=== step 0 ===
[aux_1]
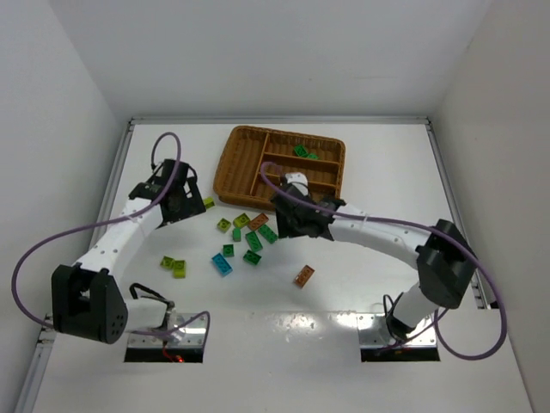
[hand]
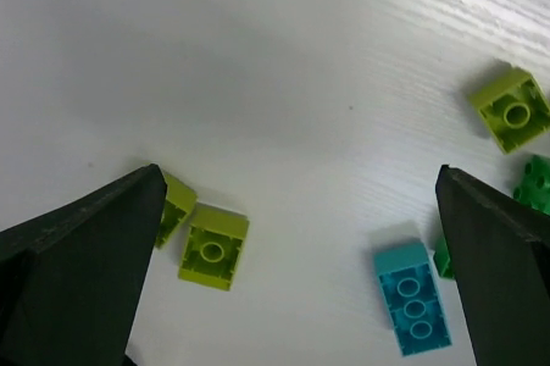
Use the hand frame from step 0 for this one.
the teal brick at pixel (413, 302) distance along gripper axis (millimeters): 13
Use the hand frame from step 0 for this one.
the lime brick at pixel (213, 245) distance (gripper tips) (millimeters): 146
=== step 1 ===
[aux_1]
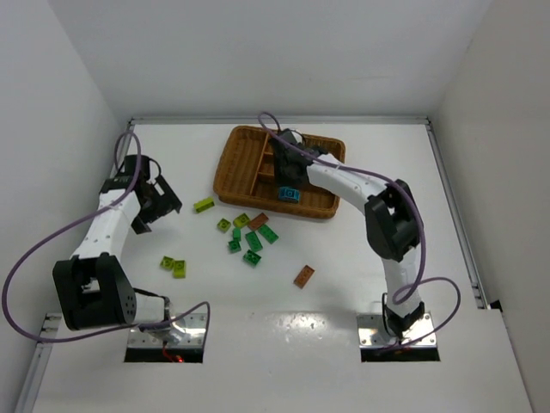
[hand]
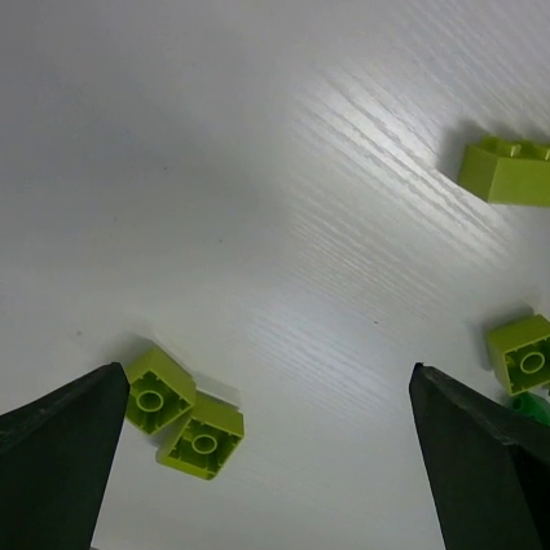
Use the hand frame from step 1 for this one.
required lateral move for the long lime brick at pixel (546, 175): right
